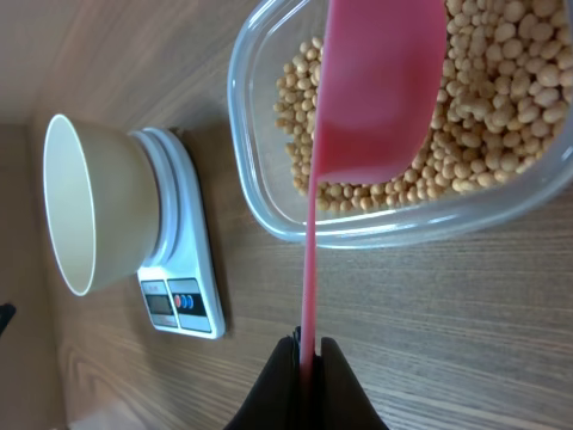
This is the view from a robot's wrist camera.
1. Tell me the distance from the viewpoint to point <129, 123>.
506 mm
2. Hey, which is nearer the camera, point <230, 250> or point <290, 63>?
point <290, 63>
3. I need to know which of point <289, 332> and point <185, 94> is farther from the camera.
point <185, 94>
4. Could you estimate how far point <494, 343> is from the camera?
186 mm
